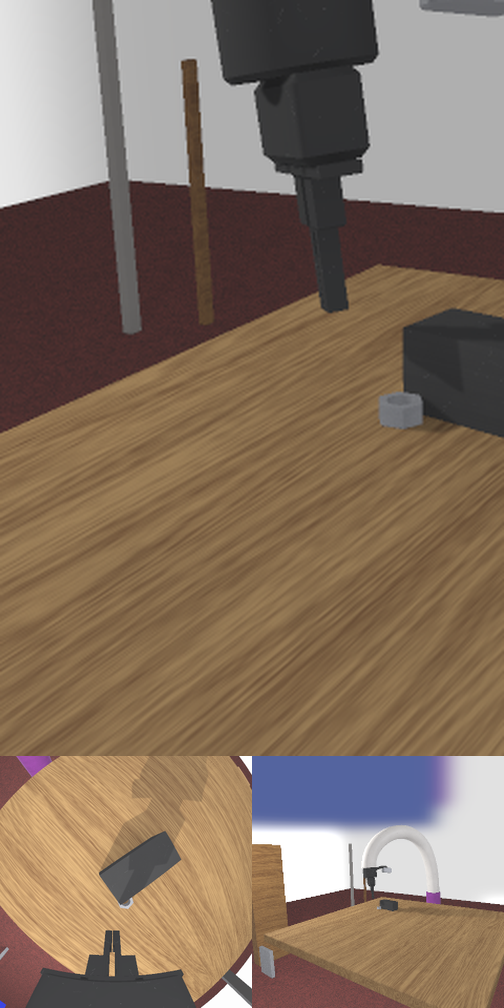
Tell me the distance from the viewpoint to the nut located at x=127, y=904. I need it in cm.
18.1

how much deeper in the frame is pixel x=34, y=986 than pixel x=146, y=868
I need it in cm.
96.0

i need the depth for pixel x=40, y=807
I need it in cm.
14.1

What is the distance between the camera and the block located at x=140, y=867? I need it in cm.
14.1

